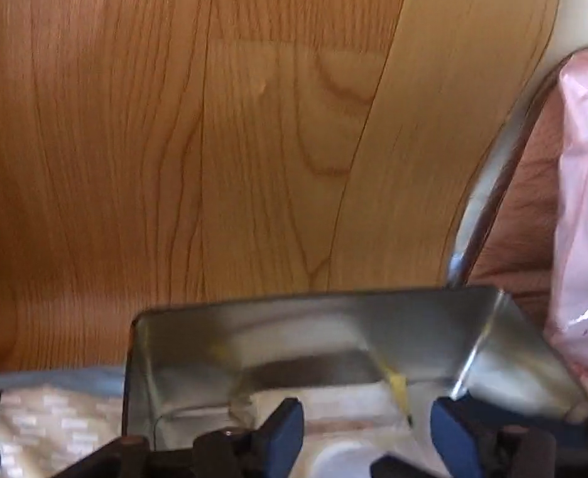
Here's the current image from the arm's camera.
- the spot at pixel column 262, row 280 compared to the spot at pixel column 146, row 340, nearer: the spot at pixel column 146, row 340
- the spot at pixel column 166, row 327 depth value: 8 inches
- depth at the spot at pixel column 331, row 320: 9 inches
- farthest of the spot at pixel column 107, row 38 and the spot at pixel column 550, row 232: the spot at pixel column 550, row 232
- the spot at pixel column 426, row 38 depth from viewpoint: 9 inches
